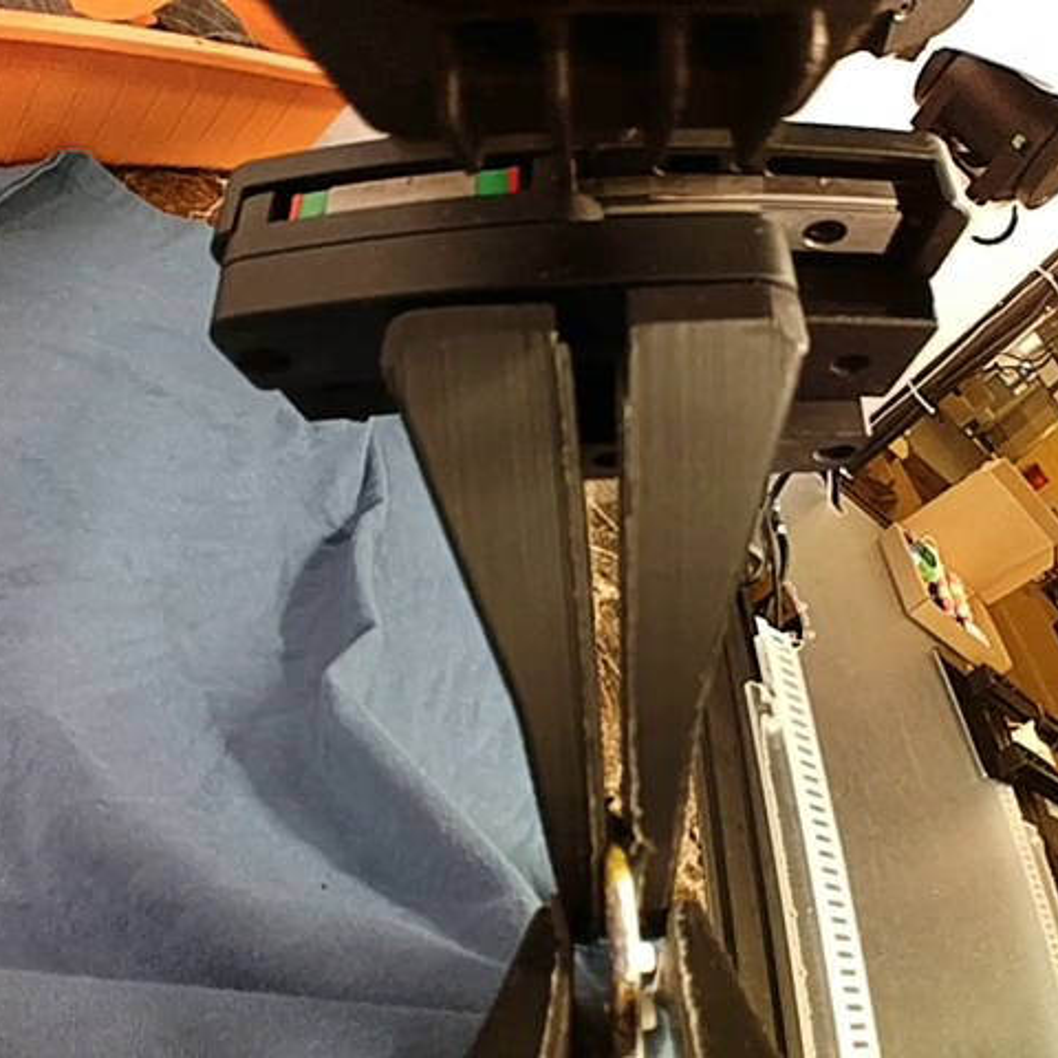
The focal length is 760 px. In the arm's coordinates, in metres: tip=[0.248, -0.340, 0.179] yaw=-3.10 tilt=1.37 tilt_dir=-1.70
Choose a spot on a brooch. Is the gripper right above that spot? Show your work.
Brooch: at (622, 937)
Spot straight below the gripper: (269, 1049)
Error right in the picture ≈ -0.008 m (measured in the arm's xy plane; from this camera angle, the point appears right of the landing spot)
Error up in the picture ≈ -0.006 m (measured in the arm's xy plane; from this camera angle, the point appears above the landing spot)
Picture right, in the arm's axes = (cos(yaw), sin(yaw)) = (cos(-3.10), sin(-3.10)) = (-0.999, -0.042)
Picture up, in the arm's axes = (-sin(yaw), cos(yaw)) = (0.042, -0.999)
Move = error right * picture right + error up * picture up = -0.008 * (-0.999, -0.042) + (-0.006) * (0.042, -0.999) = (0.008, 0.006) m
Target = tip + move = (0.248, -0.340) + (0.008, 0.006) = (0.256, -0.334) m
Length of the move = sqrt(0.008^2 + 0.006^2) = 0.010 m
Lined up (within 0.02 m)? 0.010 < 0.02, so yes
